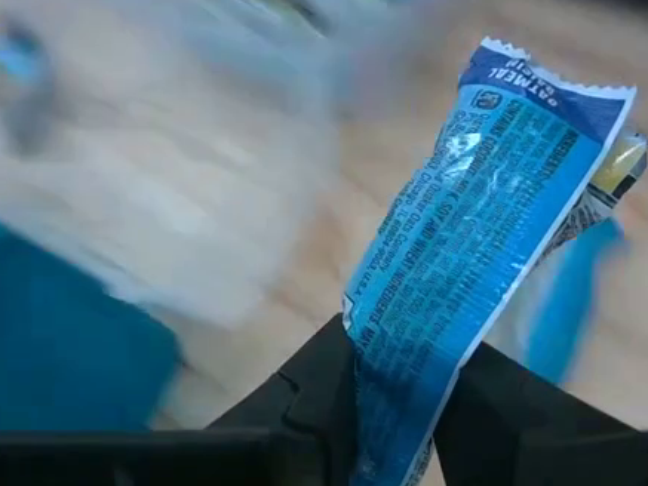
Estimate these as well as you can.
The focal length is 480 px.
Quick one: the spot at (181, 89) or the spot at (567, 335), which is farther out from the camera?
the spot at (181, 89)
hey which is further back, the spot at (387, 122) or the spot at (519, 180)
the spot at (387, 122)
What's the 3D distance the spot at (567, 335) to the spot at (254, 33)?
24.4 centimeters
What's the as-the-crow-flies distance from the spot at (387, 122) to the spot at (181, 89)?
14.4 centimeters
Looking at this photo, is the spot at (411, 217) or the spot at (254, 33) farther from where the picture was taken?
the spot at (254, 33)
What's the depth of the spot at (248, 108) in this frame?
30.4 centimeters
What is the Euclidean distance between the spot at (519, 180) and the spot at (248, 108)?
24.5 centimeters
